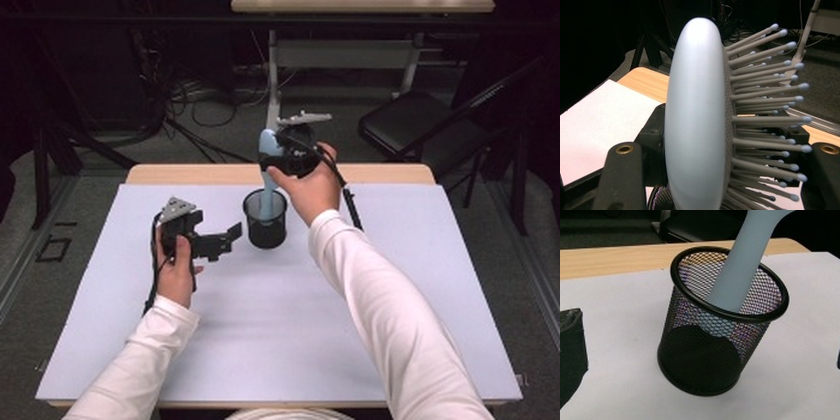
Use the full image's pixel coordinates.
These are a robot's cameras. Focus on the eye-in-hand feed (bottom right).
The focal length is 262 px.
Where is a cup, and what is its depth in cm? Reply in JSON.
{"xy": [720, 336], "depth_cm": 18.1}
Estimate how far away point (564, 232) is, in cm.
154.5
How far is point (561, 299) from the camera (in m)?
0.275
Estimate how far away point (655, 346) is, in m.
0.258
